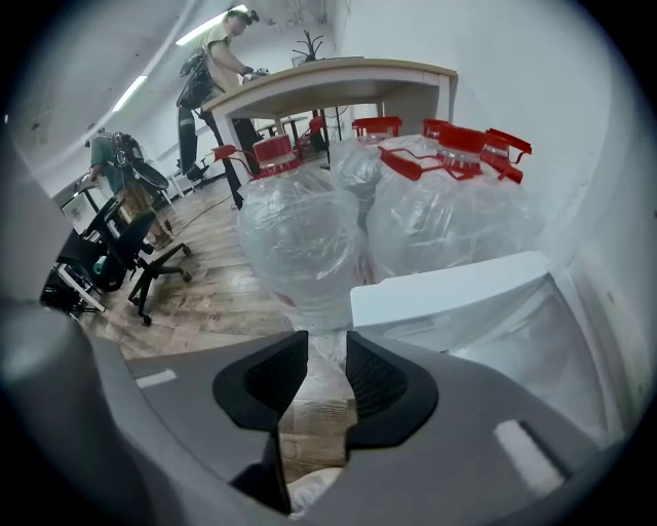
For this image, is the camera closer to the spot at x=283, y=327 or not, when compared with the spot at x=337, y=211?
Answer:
No.
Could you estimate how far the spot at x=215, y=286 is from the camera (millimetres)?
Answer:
712 mm.
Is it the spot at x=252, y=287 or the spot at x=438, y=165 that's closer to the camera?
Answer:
The spot at x=438, y=165.
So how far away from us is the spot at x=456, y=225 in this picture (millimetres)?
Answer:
153 mm.
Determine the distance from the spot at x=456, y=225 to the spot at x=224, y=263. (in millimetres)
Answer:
1032 mm.
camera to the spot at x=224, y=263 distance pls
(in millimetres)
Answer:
829 mm.
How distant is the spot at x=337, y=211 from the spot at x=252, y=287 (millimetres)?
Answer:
604 mm.
